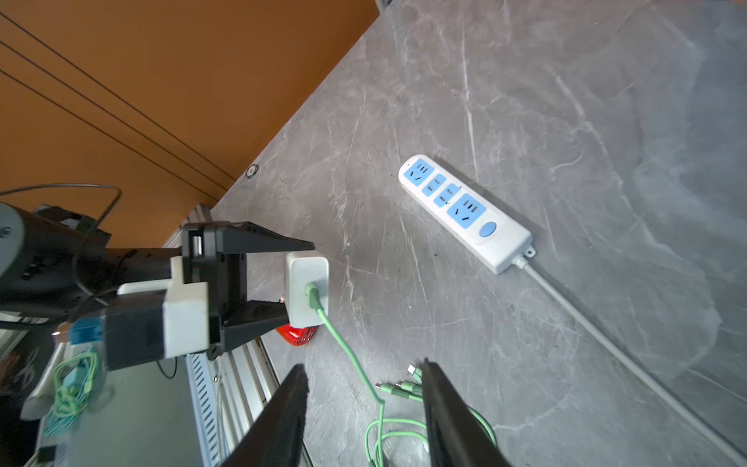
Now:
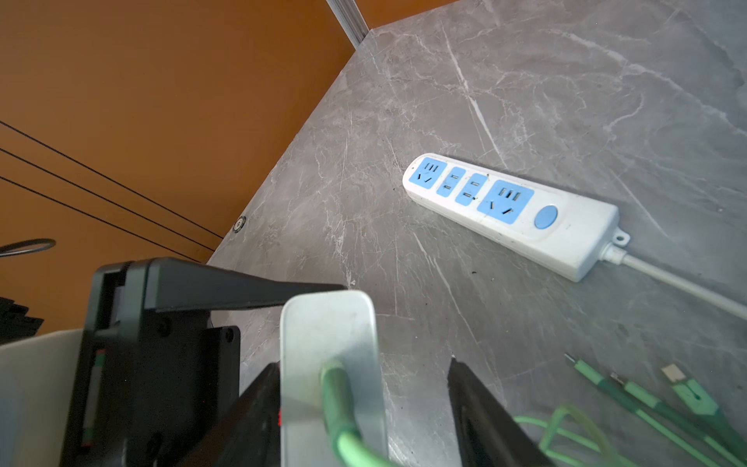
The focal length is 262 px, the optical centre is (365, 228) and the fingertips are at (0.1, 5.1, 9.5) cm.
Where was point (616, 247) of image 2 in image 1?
[524, 258]
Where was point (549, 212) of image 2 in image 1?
[490, 226]
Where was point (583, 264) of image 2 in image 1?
[500, 265]
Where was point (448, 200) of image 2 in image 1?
[428, 199]
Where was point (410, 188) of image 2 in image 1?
[403, 182]
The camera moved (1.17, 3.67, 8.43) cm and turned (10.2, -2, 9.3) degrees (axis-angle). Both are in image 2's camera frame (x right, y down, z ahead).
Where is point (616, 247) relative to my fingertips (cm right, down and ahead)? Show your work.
Match in image 1: (524, 258)
Lens distortion: small
Corrected for the turn = (524, 258) rotated by (-10.2, 2, -9.3) degrees = (548, 279)
Parallax in x = 548 − 616 = -68 px
Pixels from centre = 548 − 365 = 183 px
Depth = (focal length × move right − pixels from centre × move ahead) ÷ parallax = (262 × 1.17 − 183 × 8.43) ÷ (-68) = (306.54 − 1542.69) ÷ (-68) = -1236.15 ÷ (-68) = 18.2 cm
Right of the camera = (x − centre x) × depth ÷ focal length = (616 − 365) × 18.2 ÷ 262 = 17.4 cm
Down from the camera = (y − centre y) × depth ÷ focal length = (247 − 228) × 18.2 ÷ 262 = 1.3 cm
Offset = (right, down, depth) − fingertips = (17.4, 1.3, 18.2) − (0.1, 5.1, 9.5) = (17.3, -3.8, 8.7) cm
Would closing now pinch that exact spot? no
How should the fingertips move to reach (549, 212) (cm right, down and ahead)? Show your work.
Match in image 1: (490, 226)
Lens distortion: small
Corrected for the turn = (490, 226) rotated by (-10.2, 2, -9.3) degrees = (504, 252)
Parallax in x = 504 − 549 = -45 px
Pixels from centre = 504 − 365 = 139 px
Depth = (focal length × move right − pixels from centre × move ahead) ÷ parallax = (262 × 1.17 − 139 × 8.43) ÷ (-45) = (306.54 − 1171.77) ÷ (-45) = -865.23 ÷ (-45) = 19.2 cm
Right of the camera = (x − centre x) × depth ÷ focal length = (549 − 365) × 19.2 ÷ 262 = 13.5 cm
Down from the camera = (y − centre y) × depth ÷ focal length = (212 − 228) × 19.2 ÷ 262 = -1.2 cm
Offset = (right, down, depth) − fingertips = (13.5, -1.2, 19.2) − (0.1, 5.1, 9.5) = (13.4, -6.3, 9.7) cm
Would closing now pinch that exact spot? no
